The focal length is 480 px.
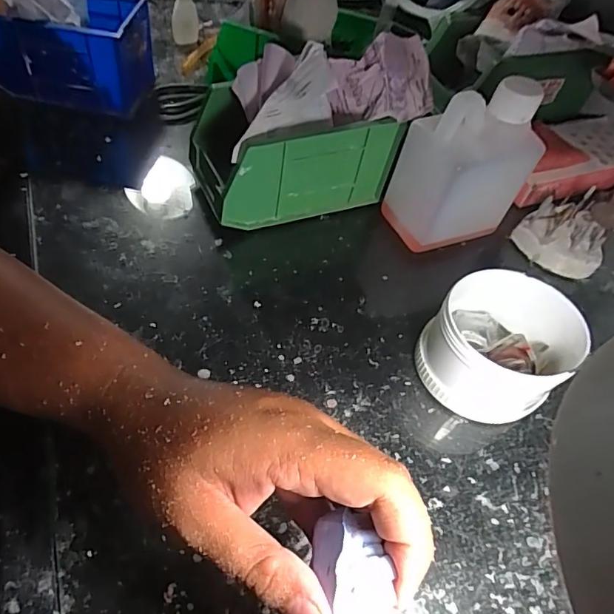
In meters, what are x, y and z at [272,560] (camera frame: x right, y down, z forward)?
(-0.014, 0.102, 0.179)

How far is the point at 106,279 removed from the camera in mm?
389

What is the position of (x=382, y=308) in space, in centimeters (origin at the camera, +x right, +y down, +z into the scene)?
(5.9, 0.5, 41.5)

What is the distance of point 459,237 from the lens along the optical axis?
0.47 m

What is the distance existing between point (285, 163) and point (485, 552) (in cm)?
32.5

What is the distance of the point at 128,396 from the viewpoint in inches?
8.42

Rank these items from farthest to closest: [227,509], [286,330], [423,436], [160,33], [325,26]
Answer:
[160,33], [325,26], [286,330], [423,436], [227,509]

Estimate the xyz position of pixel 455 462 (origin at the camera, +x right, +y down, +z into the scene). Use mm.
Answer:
(99, 109, 334)

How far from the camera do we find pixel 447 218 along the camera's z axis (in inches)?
17.16

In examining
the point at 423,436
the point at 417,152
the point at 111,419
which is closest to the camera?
the point at 111,419

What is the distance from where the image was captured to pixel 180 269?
0.41m

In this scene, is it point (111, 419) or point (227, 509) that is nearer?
point (227, 509)

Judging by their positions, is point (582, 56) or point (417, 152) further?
point (582, 56)

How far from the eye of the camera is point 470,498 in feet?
1.05

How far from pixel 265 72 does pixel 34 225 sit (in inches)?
9.54

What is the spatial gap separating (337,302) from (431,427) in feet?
0.41

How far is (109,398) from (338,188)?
0.32 meters

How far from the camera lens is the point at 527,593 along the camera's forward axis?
0.29 meters

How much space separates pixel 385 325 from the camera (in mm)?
402

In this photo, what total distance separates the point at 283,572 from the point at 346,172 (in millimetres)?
361

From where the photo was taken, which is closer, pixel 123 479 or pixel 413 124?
pixel 123 479

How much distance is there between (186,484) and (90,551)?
4.93 inches

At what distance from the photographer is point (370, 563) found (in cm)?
18.1
